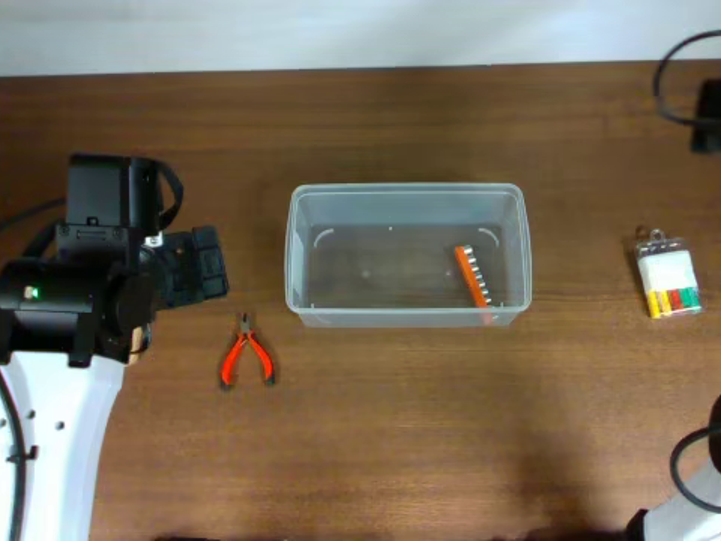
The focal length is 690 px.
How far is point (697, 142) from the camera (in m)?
0.655
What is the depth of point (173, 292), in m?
0.607
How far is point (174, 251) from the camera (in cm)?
60.4
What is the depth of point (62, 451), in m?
0.399
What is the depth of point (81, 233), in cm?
47.5
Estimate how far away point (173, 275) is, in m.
0.606
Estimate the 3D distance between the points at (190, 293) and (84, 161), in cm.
17.1
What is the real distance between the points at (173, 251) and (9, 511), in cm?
26.6
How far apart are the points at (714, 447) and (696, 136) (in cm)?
29.7
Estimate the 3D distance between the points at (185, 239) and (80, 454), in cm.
23.6
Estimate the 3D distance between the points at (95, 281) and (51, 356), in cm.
5.1
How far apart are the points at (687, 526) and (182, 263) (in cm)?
50.3
